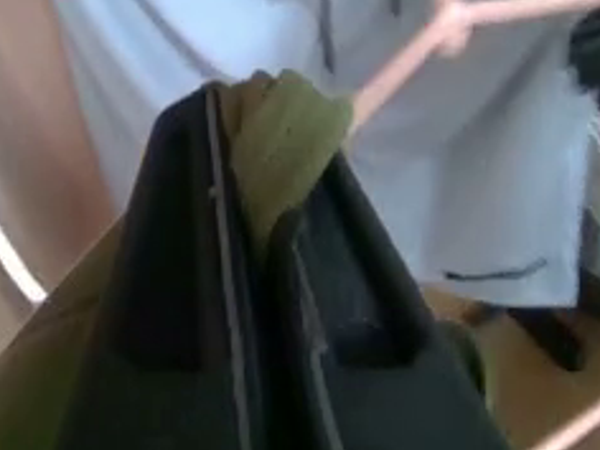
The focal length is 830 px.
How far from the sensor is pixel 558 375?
1160 mm

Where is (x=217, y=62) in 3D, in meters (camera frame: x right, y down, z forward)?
(-0.083, -0.159, 0.802)

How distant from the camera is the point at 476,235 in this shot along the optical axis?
96.4 centimetres

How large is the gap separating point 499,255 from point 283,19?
374 millimetres

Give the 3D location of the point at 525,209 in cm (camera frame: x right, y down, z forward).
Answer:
(22.8, -1.8, 91.1)

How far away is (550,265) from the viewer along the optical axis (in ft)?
3.065

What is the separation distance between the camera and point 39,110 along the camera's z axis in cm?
89.4

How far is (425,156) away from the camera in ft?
3.022

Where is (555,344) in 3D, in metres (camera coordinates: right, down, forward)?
(0.328, 0.155, 1.175)

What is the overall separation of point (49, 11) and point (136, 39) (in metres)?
0.141

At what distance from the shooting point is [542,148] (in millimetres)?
834

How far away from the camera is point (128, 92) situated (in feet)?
2.638

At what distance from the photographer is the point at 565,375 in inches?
45.66

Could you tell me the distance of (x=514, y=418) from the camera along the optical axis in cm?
113.6
